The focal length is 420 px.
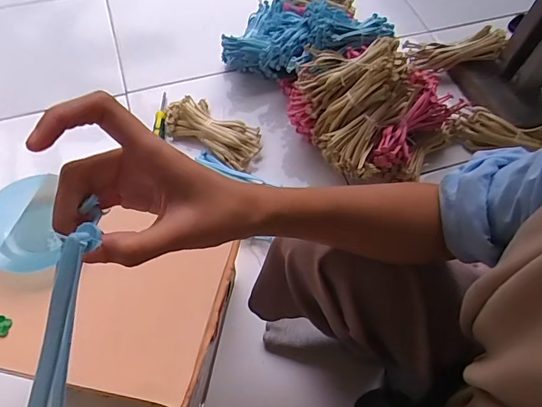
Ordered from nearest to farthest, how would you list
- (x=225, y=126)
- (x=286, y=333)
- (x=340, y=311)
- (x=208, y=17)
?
(x=340, y=311)
(x=286, y=333)
(x=225, y=126)
(x=208, y=17)

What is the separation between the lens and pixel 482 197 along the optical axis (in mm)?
307

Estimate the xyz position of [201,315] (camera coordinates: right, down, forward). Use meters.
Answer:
(-0.080, 0.129, 0.482)

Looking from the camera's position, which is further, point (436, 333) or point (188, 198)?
point (436, 333)

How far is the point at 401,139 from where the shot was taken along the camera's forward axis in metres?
0.773

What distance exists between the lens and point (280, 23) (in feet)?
3.010

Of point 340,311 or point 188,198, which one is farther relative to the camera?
point 340,311

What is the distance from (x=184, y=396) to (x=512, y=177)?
1.211ft

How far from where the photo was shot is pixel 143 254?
211 millimetres

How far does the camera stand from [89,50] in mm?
1874

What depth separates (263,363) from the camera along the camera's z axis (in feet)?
2.235

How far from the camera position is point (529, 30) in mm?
807

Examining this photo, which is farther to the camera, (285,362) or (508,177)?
(285,362)

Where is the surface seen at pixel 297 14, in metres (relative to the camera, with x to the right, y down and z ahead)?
(0.058, -0.408, 0.904)

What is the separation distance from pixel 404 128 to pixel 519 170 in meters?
0.505

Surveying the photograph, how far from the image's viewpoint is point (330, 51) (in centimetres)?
80.7

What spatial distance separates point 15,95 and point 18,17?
446 millimetres

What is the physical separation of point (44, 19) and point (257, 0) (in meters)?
0.984

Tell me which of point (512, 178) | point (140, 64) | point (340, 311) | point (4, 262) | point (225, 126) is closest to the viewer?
point (512, 178)

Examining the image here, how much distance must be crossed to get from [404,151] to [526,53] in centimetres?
33.3

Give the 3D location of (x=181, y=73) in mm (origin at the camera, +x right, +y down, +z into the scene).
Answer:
(-331, -480, 1539)

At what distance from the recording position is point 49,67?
75.21 inches

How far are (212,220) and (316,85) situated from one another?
0.597 metres
